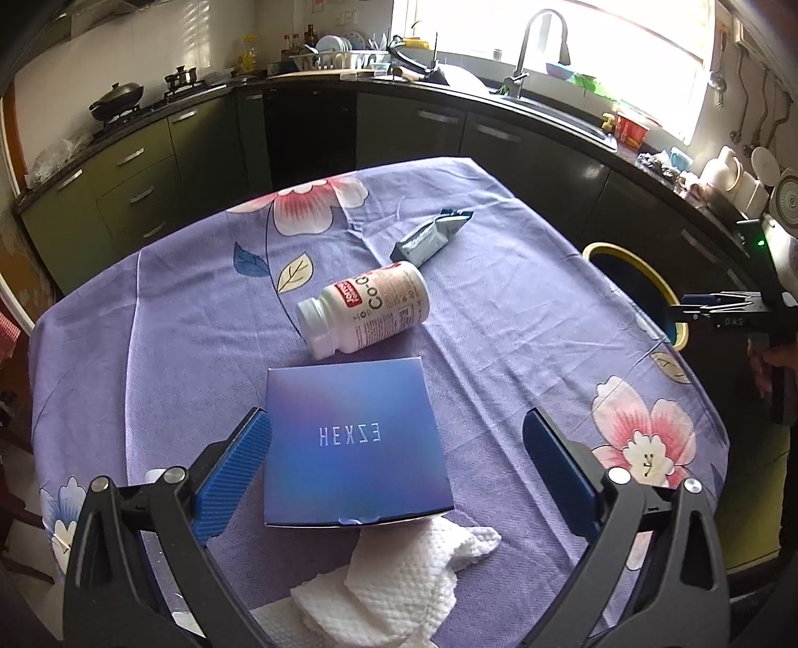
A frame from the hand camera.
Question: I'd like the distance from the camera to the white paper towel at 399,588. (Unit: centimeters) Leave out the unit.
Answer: 10

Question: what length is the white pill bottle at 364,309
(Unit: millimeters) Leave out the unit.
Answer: 86

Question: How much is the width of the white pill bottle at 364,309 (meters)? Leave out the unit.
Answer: 0.04

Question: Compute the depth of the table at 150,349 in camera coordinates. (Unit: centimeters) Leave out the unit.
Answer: 19

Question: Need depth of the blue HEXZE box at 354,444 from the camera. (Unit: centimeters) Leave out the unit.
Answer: 12

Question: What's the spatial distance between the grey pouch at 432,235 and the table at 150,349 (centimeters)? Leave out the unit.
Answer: 27

